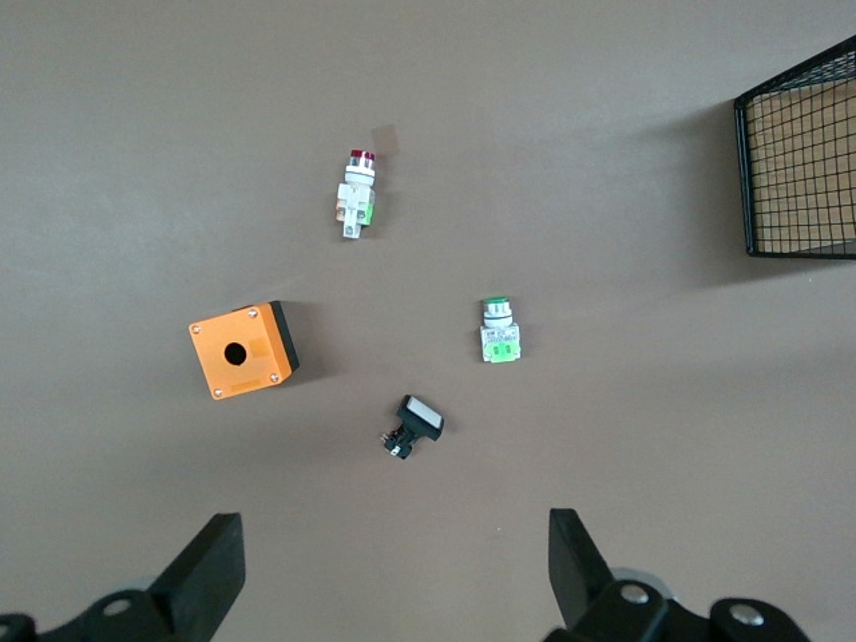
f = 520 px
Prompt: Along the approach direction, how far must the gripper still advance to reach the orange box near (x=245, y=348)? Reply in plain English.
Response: In the pointing direction, the distance still to close between the jaws and the orange box near (x=245, y=348) is 32.4cm.

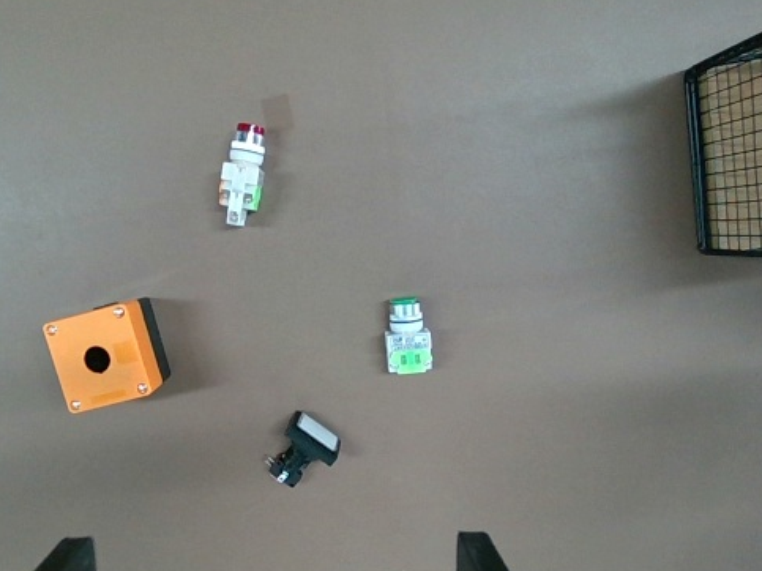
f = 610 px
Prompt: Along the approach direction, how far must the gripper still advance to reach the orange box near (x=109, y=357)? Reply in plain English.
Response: In the pointing direction, the distance still to close between the jaws and the orange box near (x=109, y=357) is 33.6cm.

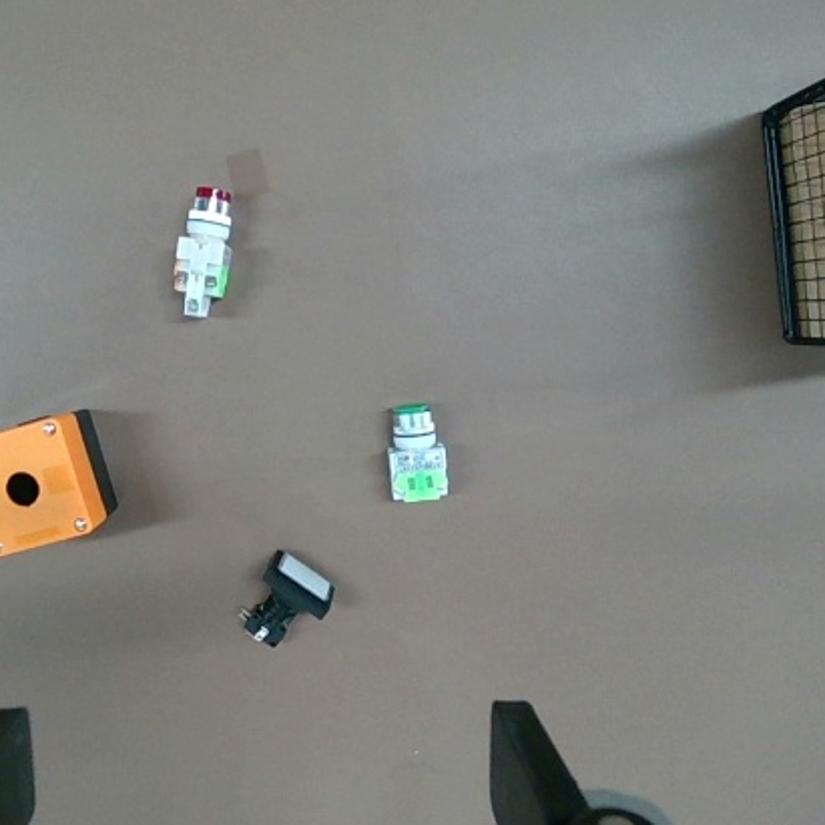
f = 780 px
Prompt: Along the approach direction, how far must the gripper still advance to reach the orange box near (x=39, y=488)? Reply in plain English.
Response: In the pointing direction, the distance still to close between the jaws and the orange box near (x=39, y=488) is 33.1cm.

